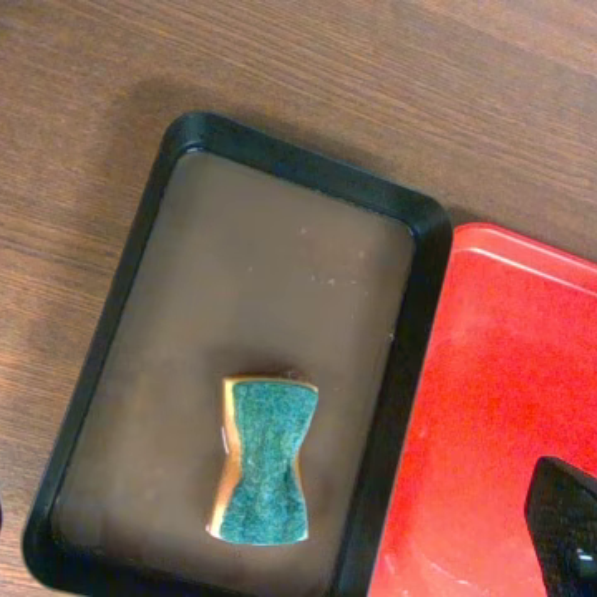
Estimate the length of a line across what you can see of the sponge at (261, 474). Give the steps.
Physical span ≈ 9.2 cm
Opposite edges: (256, 545), (269, 378)
Apparent span = sqrt((269 - 256)^2 + (545 - 378)^2) = 168 px
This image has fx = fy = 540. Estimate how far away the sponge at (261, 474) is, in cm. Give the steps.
Depth = focal length * physical span / apparent span = 540 * 9.2 / 168 = 29.6 cm
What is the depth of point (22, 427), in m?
0.31
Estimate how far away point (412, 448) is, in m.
0.35
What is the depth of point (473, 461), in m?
0.36
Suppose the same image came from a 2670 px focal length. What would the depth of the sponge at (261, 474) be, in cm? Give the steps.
Depth = focal length * physical span / apparent span = 2670 * 9.2 / 168 = 146.2 cm
